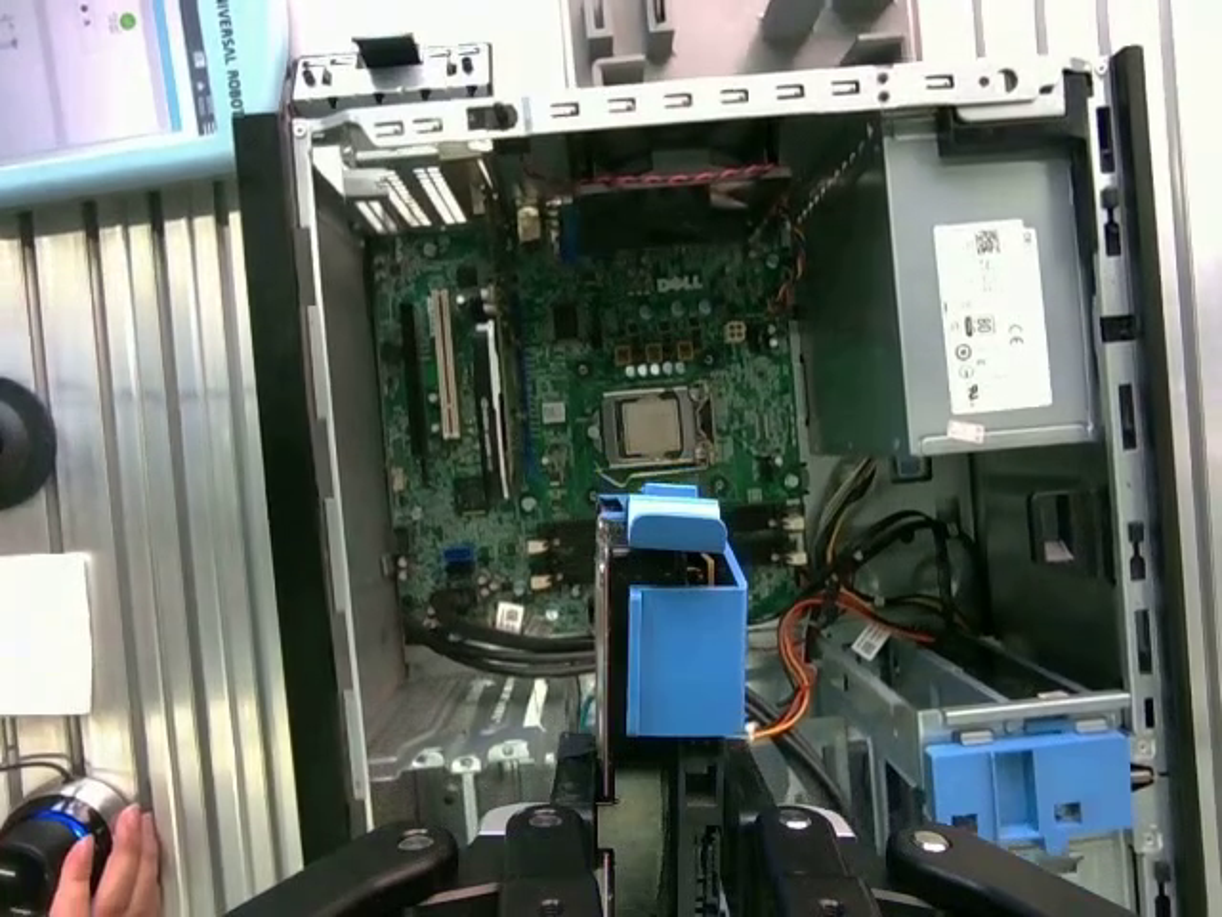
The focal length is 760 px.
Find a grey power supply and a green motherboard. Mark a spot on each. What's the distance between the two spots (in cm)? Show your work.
Grey power supply: pixel (986, 304), depth: about 31.0 cm
Green motherboard: pixel (613, 342), depth: about 44.7 cm
Offset across the image: about 15.4 cm
Depth offset = 44.7 - 31.0 = 13.7 cm
Distance = sqrt(offset across the image^2 + depth offset^2) = sqrt(15.4^2 + 13.7^2) = 20.6 cm
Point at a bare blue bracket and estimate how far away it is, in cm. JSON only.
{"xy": [1032, 772], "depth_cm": 30.1}
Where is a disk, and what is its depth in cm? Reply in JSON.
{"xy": [678, 631], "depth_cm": 12.3}
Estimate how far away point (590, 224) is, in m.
0.350
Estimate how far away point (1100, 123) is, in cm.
30.1
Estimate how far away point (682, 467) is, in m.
0.447
